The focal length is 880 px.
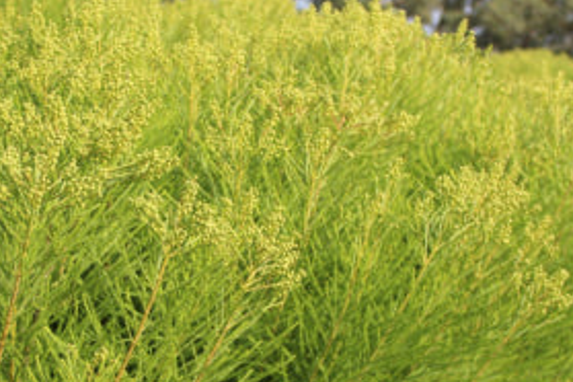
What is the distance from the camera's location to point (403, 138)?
2.63 meters

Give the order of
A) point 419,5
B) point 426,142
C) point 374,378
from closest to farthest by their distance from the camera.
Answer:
point 374,378, point 426,142, point 419,5

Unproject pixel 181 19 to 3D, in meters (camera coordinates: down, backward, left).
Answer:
(-0.71, -3.76, 0.44)

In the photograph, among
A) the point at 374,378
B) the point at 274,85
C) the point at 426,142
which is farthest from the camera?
the point at 426,142

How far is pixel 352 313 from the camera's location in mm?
2045

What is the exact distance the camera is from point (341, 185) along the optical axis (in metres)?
2.30

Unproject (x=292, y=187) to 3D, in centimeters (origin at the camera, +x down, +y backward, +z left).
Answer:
(-1, -216, -1)

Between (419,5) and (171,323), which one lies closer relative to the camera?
(171,323)

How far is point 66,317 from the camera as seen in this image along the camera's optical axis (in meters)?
1.95

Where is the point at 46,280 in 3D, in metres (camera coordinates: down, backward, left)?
(0.16, -1.52, 0.42)

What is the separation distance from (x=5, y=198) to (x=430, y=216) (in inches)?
42.3

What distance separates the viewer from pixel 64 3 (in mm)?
3675

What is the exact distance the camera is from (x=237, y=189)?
6.31 feet

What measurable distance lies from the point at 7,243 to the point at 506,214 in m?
1.13

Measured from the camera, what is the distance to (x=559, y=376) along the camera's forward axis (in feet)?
7.98

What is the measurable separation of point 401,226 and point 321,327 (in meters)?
0.33

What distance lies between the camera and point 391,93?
2879 millimetres

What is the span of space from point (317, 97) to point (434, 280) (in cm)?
58

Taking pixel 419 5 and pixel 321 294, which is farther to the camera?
pixel 419 5

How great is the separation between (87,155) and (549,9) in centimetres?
4416

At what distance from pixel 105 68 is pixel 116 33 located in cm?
64

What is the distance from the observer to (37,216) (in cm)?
139

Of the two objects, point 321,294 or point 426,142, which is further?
point 426,142
